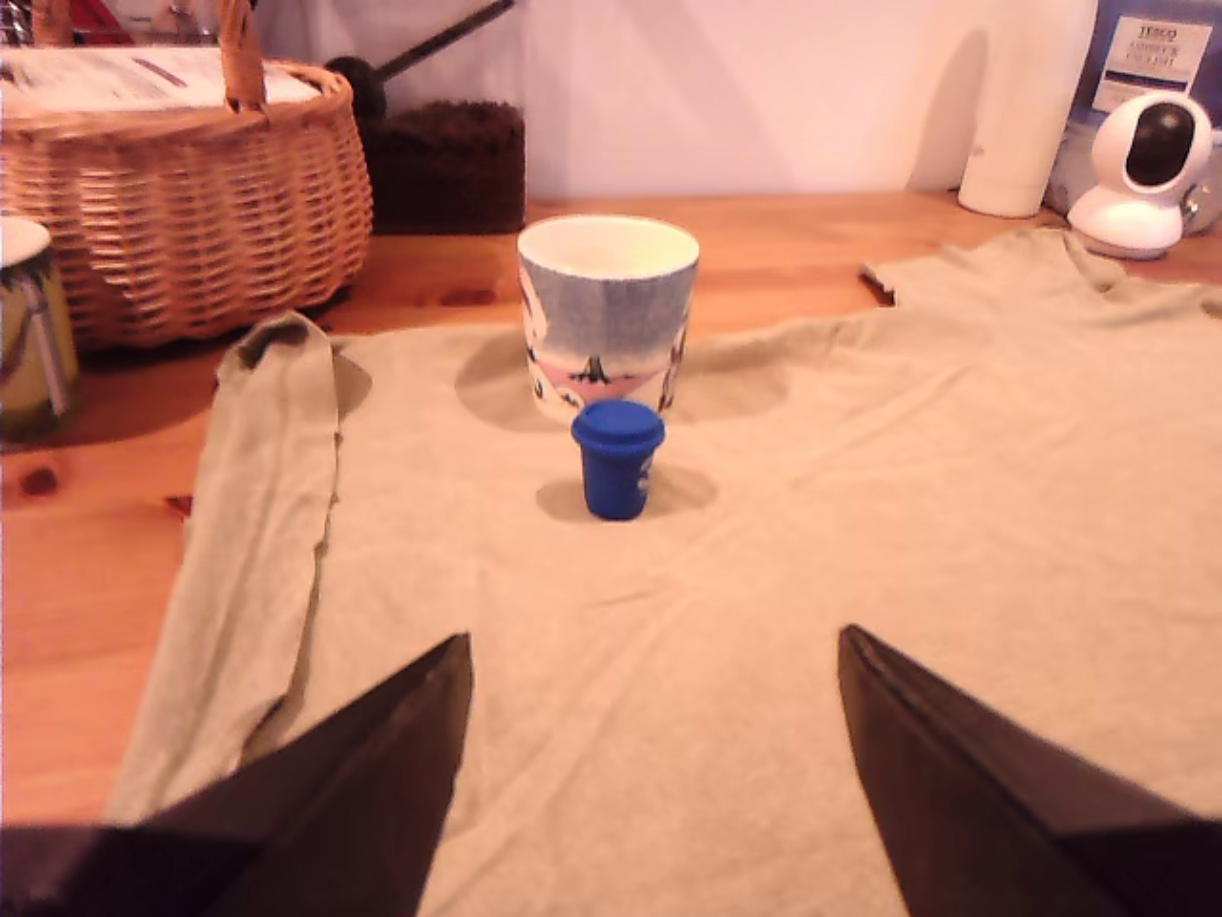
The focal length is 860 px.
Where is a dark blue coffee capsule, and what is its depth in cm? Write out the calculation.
Location: (615, 459)
Endpoints: (618, 400), (618, 520)
Apparent size = 520 - 400 = 120 px
Real size ≈ 4.7 cm
Depth = focal length × real size / apparent size = 860 × 4.7 / 120 = 33.7 cm
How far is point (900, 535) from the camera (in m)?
0.34
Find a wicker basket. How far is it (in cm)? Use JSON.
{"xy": [182, 201], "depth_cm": 39.9}
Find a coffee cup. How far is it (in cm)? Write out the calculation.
Location: (610, 318)
Endpoints: (524, 322), (690, 311)
Apparent size = √((690 - 524)² + (322 - 311)²) = 166 px
Real size ≈ 7.4 cm
Depth = focal length × real size / apparent size = 860 × 7.4 / 166 = 38.3 cm
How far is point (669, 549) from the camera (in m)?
0.33
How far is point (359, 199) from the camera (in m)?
0.49
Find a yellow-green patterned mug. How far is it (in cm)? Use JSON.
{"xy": [29, 335], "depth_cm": 35.1}
